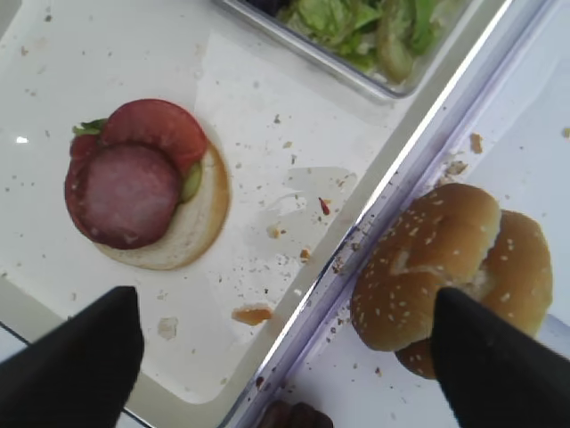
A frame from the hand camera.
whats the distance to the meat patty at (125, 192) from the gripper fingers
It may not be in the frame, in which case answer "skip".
About 145 millimeters
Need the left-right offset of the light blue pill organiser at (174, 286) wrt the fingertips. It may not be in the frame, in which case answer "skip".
skip
